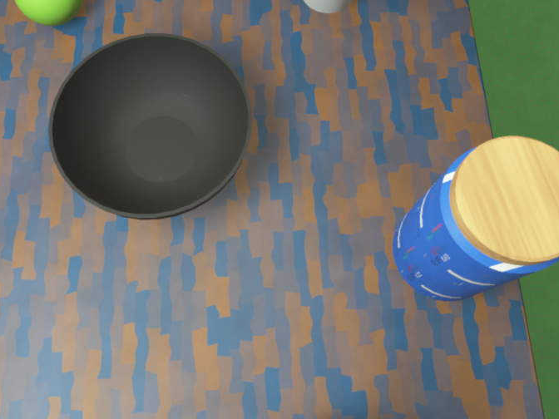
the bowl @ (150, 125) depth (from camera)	0.50m
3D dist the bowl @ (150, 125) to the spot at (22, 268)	0.17m
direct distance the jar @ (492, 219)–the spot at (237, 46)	0.31m
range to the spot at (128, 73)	0.49m
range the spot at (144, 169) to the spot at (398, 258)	0.24m
